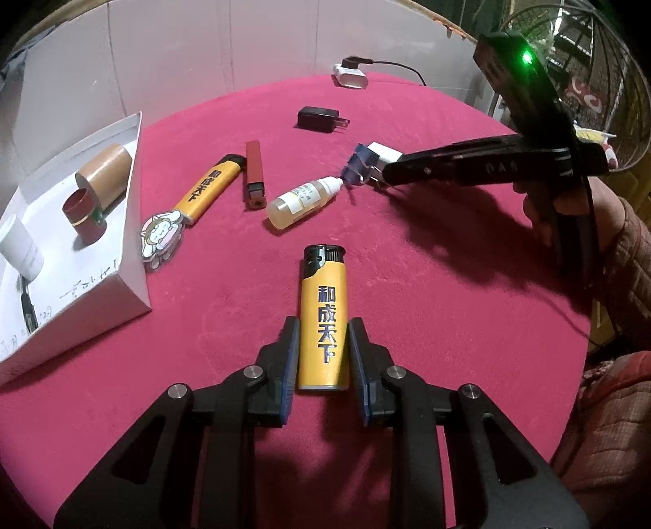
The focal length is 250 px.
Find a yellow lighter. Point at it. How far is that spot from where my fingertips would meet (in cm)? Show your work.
Where the fingertips would meet: pixel (321, 332), depth ≈ 13.1 cm
Yellow lighter: pixel (324, 292), depth ≈ 12.5 cm
Forward = object depth - fingertip depth = 12.5 - 13.1 = -0.6 cm
Right of the fingertips ≈ 0.1 cm
Down from the fingertips ≈ -2.2 cm
Straight-line distance = sqrt(forward^2 + right^2 + down^2) = sqrt((-0.6)^2 + 0.1^2 + (-2.2)^2) = 2.3 cm
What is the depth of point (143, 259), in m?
0.130
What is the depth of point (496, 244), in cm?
17.4
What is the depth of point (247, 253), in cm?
15.3
